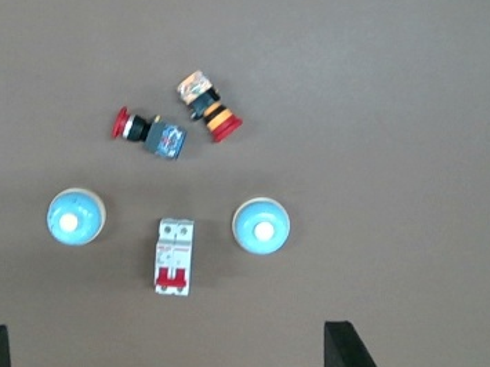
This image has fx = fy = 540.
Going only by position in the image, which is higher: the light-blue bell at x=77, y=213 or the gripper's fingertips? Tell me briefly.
In the image, the light-blue bell at x=77, y=213 appears higher than the gripper's fingertips.
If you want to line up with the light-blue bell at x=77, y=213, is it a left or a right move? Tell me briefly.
Looks like left.
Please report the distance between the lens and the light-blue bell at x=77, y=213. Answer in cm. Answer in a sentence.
I'd say 57.4 centimetres.
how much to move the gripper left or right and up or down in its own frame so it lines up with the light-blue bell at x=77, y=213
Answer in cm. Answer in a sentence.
Move the gripper 11.8 centimetres left and 6.8 centimetres down.
